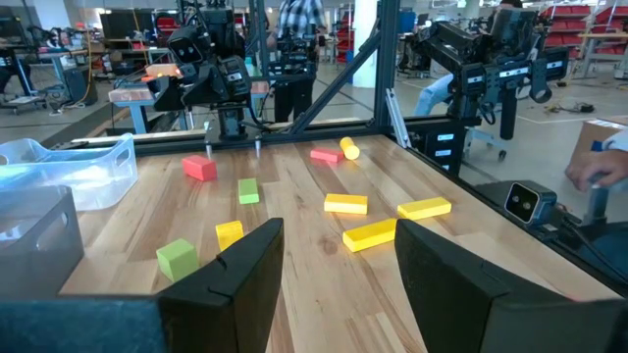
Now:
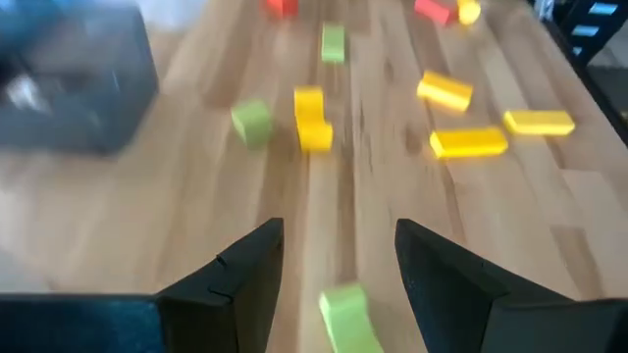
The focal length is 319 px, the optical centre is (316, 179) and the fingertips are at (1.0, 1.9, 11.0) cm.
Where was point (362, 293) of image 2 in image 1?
out of view
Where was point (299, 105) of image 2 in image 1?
[221, 236]
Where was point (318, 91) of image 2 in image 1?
[237, 223]
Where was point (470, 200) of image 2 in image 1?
[390, 278]
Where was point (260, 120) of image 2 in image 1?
[184, 252]
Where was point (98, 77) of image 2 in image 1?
[20, 241]
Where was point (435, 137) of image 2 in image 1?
[345, 236]
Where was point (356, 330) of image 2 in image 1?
out of view
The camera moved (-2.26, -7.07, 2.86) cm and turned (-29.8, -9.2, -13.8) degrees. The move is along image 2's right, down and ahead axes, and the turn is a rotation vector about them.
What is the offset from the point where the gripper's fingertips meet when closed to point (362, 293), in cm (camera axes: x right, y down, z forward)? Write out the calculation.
Same point in image 1: out of view, so can't triangulate
Depth ≈ 22.3 cm
Right of the camera = (x − centre x) × depth ÷ focal length = (362 − 316) × 22.3 ÷ 319 = 3.2 cm
Down from the camera = (y − centre y) × depth ÷ focal length = (293 − 179) × 22.3 ÷ 319 = 8.0 cm
Offset = (right, down, depth) − fingertips = (3.2, 8.0, 22.3) − (1.0, 1.9, 11.0) = (2.2, 6.1, 11.3) cm
Between the fingers? no
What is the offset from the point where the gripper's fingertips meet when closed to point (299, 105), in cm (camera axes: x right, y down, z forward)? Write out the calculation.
Same point in image 1: (221, 236)
Lens distortion: small
Corrected for the turn = (221, 236) rotated by (29.8, 9.2, 13.8) degrees = (281, 48)
Parallax in y = 48 − 105 = -57 px
Pixels from centre = 48 − 179 = -131 px
Depth = (focal length × move down − pixels from centre × move ahead) ÷ parallax = (319 × (-7.07) − (-131) × 2.86) ÷ (-57) = (-2255.33 − (-374.66)) ÷ (-57) = -1880.67 ÷ (-57) = 33.0 cm
Right of the camera = (x − centre x) × depth ÷ focal length = (299 − 316) × 33.0 ÷ 319 = -1.8 cm
Down from the camera = (y − centre y) × depth ÷ focal length = (105 − 179) × 33.0 ÷ 319 = -7.7 cm
Offset = (right, down, depth) − fingertips = (-1.8, -7.7, 33.0) − (1.0, 1.9, 11.0) = (-2.8, -9.6, 22.0) cm
Between the fingers? no
